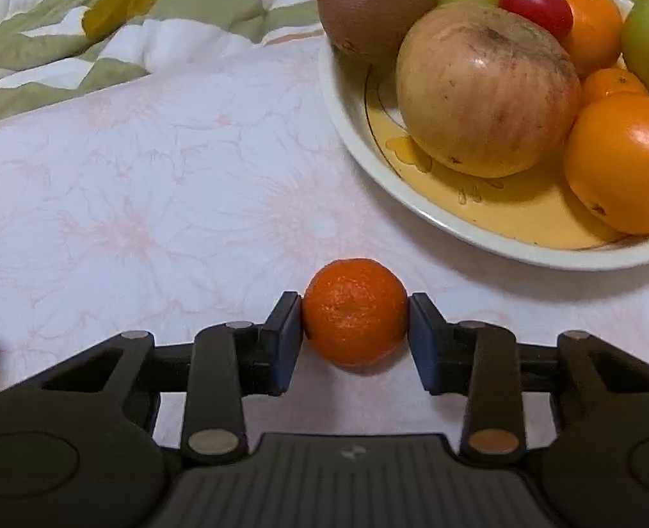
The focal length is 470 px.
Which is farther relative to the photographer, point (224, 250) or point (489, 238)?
point (224, 250)

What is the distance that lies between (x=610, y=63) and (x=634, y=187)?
9.5 cm

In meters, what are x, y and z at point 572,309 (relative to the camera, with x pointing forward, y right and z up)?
(0.170, 0.096, -0.020)

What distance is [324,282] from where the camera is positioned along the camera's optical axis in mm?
139

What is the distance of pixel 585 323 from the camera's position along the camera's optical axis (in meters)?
0.167

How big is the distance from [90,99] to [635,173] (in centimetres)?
27.5

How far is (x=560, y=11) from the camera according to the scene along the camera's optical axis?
0.168m

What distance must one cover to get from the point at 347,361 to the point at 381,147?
10.1 centimetres

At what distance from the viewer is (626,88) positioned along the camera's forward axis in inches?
6.73

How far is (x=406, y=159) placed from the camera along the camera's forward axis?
198 mm

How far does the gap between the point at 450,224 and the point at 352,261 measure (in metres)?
0.036

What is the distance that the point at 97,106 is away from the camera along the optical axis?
0.238m

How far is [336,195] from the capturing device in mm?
200

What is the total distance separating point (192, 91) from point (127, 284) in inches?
4.33

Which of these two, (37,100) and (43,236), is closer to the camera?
(43,236)

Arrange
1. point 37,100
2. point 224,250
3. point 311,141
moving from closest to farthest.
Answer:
point 224,250, point 311,141, point 37,100

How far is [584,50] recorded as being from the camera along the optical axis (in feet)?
0.619

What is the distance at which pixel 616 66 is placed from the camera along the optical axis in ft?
0.688

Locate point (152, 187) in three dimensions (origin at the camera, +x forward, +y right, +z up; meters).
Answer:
(0.210, -0.080, 0.033)

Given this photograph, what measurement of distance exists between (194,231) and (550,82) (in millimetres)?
151

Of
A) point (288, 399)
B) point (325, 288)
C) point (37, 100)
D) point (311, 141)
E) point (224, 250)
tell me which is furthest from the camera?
point (37, 100)

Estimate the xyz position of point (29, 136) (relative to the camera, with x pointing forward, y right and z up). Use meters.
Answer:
(0.233, -0.173, 0.067)

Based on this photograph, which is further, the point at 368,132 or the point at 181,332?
the point at 368,132
